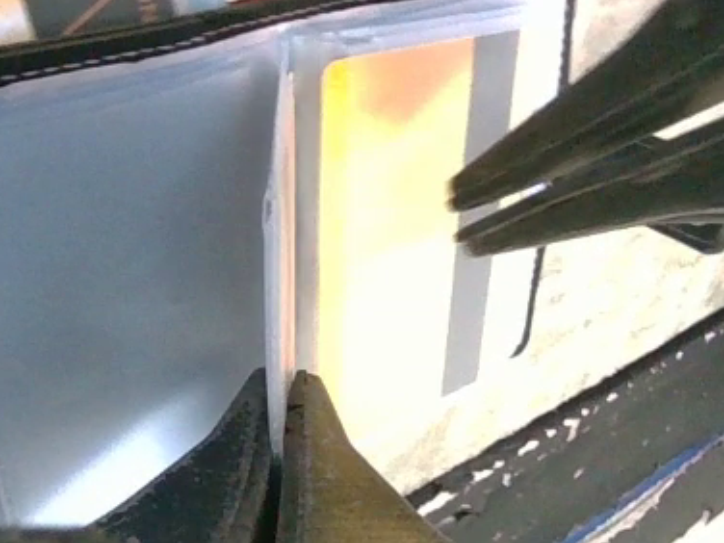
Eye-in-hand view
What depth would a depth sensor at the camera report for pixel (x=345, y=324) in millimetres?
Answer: 173 millimetres
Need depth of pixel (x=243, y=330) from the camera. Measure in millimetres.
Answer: 153 millimetres
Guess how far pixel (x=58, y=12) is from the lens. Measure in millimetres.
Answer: 113 millimetres
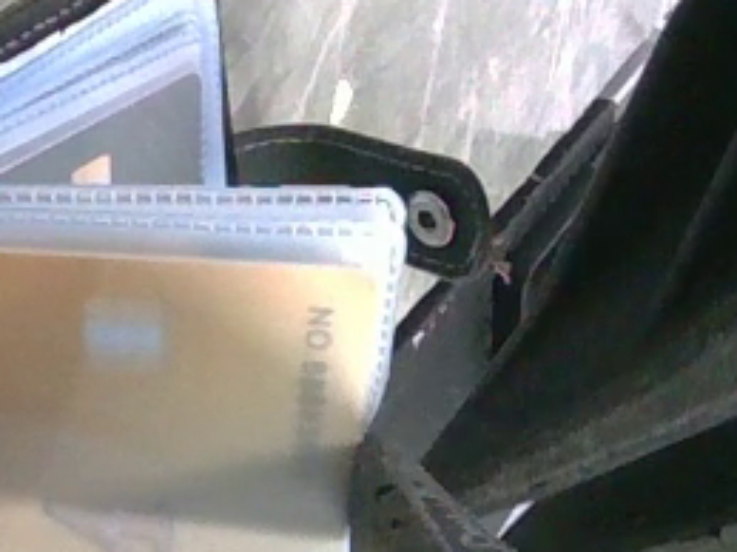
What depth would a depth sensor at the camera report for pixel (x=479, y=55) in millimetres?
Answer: 330 millimetres
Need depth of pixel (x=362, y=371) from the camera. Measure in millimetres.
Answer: 137 millimetres
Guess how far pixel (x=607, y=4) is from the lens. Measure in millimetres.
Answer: 431 millimetres
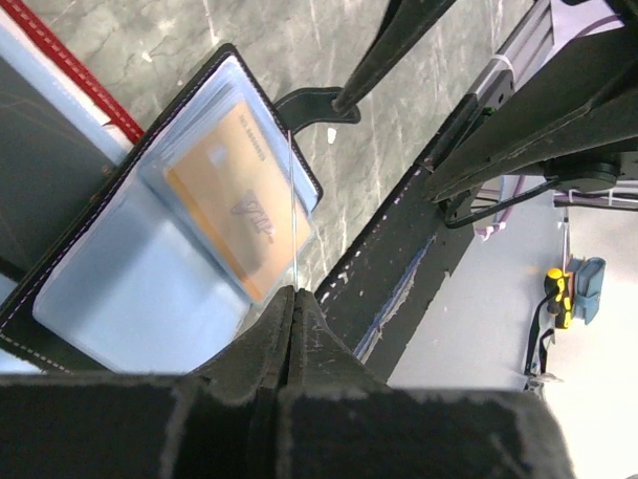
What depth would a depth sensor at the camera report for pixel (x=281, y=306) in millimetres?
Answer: 121 millimetres
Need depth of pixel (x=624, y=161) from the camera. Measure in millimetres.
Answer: 348 millimetres
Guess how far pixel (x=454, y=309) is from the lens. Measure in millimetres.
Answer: 458 millimetres
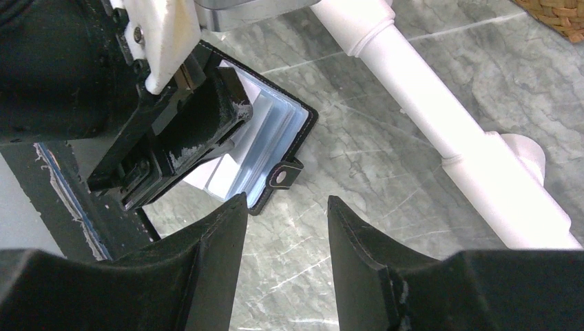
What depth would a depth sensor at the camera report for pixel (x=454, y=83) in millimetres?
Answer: 206 millimetres
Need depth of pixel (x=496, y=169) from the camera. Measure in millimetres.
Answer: 156 millimetres
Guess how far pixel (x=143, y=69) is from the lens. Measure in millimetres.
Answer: 94 millimetres
